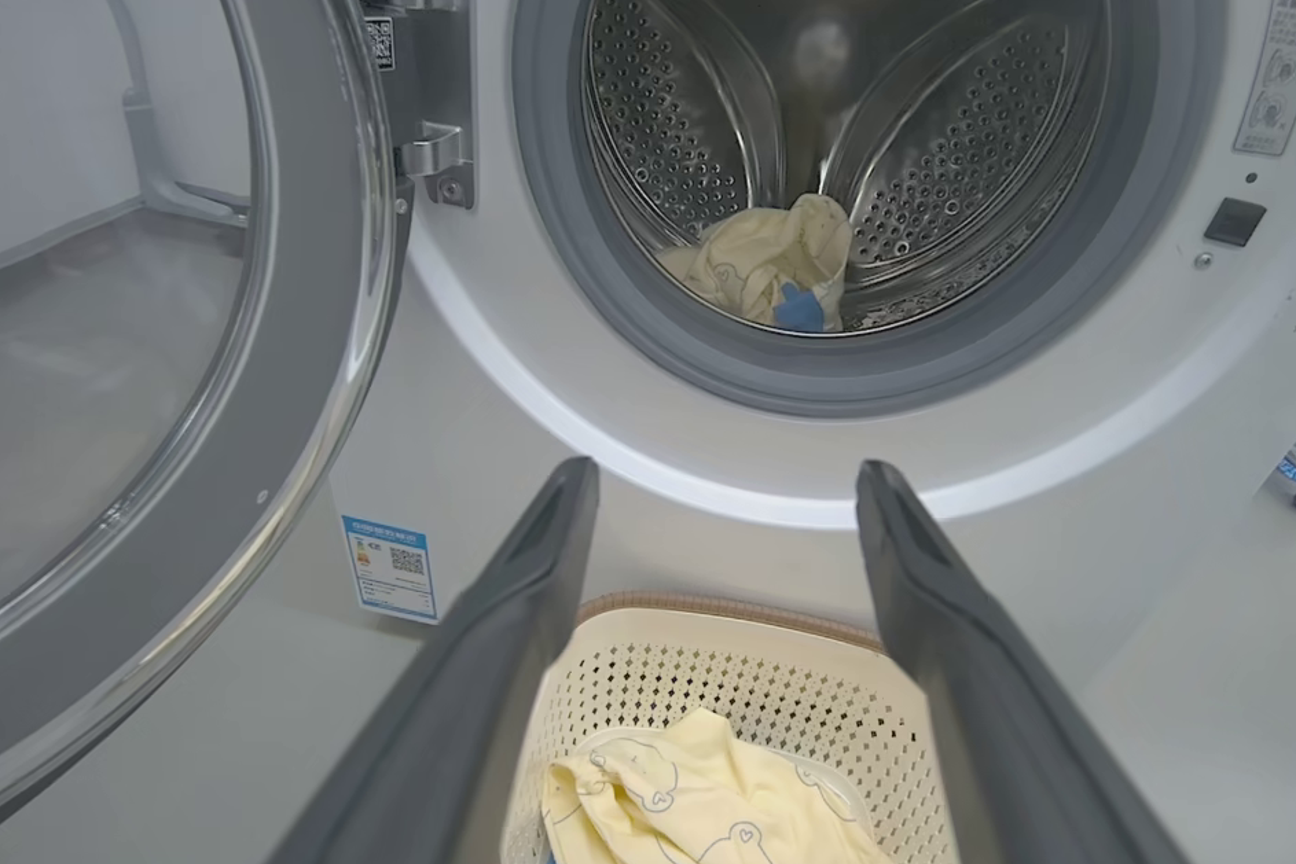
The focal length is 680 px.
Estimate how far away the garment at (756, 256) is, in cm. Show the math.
Real size ≈ 12.8 cm
Edge pixels: (675, 247), (845, 266)
Size in pixels = √((845 − 675)² + (266 − 247)²) = 171 px
Distance = focal length × real size ÷ size in pixels = 680 × 12.8 ÷ 171 = 50.9 cm
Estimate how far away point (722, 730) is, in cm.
52.4
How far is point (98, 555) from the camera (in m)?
0.220
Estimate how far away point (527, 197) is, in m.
0.367
